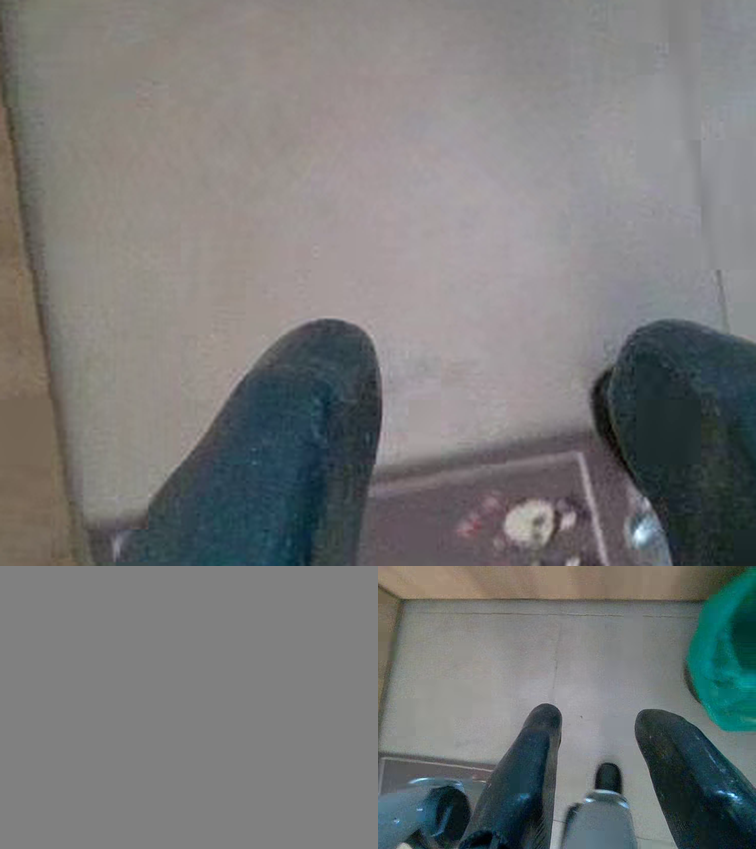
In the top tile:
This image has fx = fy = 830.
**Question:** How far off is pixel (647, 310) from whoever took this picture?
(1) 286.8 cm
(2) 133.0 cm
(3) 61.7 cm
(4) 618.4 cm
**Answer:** 3

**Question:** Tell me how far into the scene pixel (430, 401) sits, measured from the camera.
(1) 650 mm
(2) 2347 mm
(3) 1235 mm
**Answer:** 1

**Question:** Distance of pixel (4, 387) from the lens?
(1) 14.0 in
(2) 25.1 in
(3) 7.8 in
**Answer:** 2

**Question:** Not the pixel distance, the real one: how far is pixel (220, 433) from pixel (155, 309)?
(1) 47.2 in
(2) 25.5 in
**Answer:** 2

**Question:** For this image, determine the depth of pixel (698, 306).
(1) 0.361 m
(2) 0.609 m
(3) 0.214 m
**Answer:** 2

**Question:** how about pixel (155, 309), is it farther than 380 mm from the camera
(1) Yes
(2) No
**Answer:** 1

